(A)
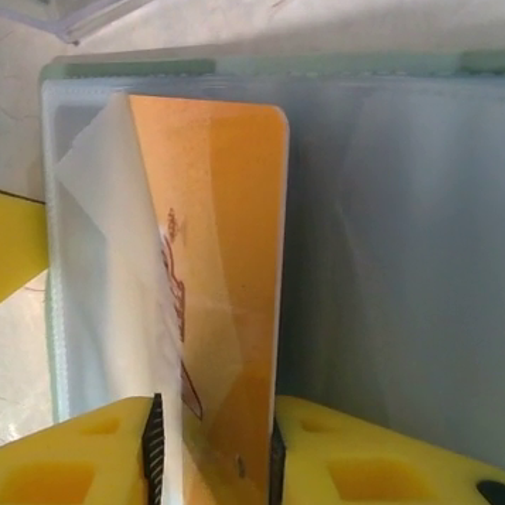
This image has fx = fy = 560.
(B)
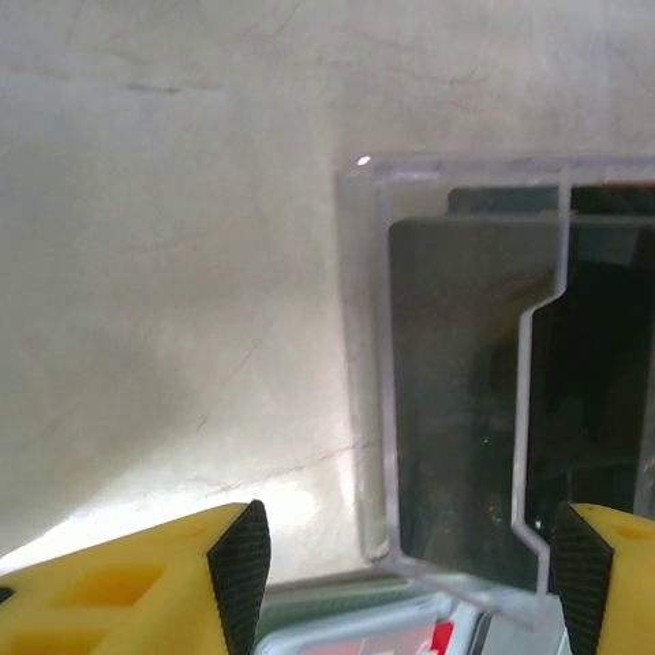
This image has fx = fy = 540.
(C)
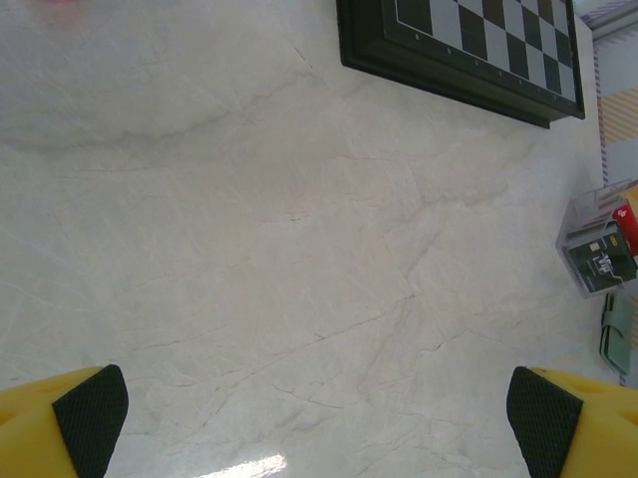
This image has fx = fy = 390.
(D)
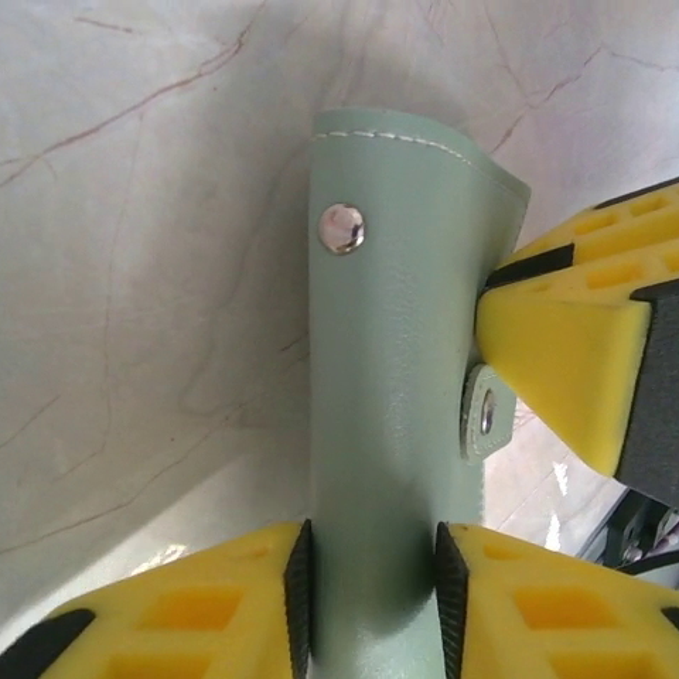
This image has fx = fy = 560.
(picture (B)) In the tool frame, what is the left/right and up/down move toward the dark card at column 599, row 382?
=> right: 1.4 inches / up: 0.7 inches
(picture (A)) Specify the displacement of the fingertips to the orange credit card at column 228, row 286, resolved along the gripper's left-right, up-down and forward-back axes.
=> right: 0.1 inches / up: 1.1 inches / forward: 0.1 inches
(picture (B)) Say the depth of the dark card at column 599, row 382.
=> about 4.1 inches
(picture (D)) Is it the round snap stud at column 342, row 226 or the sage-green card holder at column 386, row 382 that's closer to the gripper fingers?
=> the sage-green card holder
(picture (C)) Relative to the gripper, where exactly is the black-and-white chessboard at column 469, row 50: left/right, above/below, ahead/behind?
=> right: 5.1 inches / up: 2.9 inches / forward: 11.6 inches
